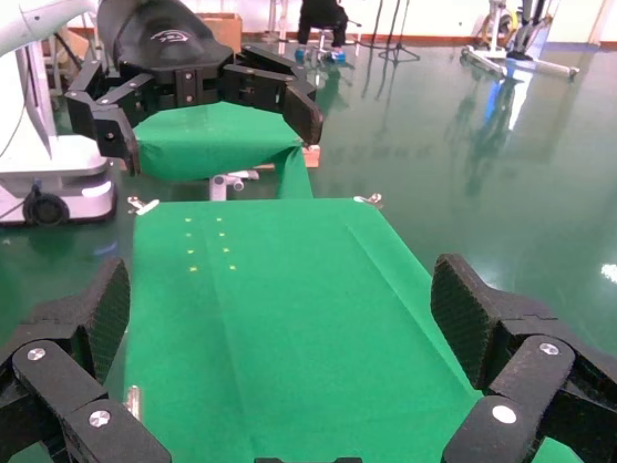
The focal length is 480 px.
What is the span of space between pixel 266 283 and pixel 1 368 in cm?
76.7

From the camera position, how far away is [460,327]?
13.6 cm

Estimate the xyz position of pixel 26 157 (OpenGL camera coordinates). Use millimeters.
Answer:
(-1016, 267, -1631)

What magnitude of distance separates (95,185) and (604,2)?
5.365 metres

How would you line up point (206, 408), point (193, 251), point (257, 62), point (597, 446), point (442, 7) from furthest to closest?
1. point (442, 7)
2. point (193, 251)
3. point (206, 408)
4. point (257, 62)
5. point (597, 446)

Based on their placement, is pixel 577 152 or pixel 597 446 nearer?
pixel 597 446

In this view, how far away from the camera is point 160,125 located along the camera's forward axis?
1470mm

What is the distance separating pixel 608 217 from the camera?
224.7 centimetres

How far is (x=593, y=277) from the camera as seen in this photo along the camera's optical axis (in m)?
1.862

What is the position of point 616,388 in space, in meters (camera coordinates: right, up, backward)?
(0.058, -0.030, -0.099)

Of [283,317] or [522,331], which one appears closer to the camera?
[522,331]

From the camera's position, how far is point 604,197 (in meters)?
2.392

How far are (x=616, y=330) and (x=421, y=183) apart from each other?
1.057 meters

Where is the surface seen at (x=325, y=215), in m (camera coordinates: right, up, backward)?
(0.033, 0.035, -1.067)

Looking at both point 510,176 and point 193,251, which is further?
point 510,176

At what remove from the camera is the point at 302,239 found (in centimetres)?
97.8

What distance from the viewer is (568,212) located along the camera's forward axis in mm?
2265

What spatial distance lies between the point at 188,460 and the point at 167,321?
0.245 meters

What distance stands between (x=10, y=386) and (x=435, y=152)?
2.792m

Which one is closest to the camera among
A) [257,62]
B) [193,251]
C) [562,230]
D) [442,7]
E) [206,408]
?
[257,62]

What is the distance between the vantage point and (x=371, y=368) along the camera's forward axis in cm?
71.0

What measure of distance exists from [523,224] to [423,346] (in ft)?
5.220

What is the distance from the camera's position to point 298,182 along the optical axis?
1435mm
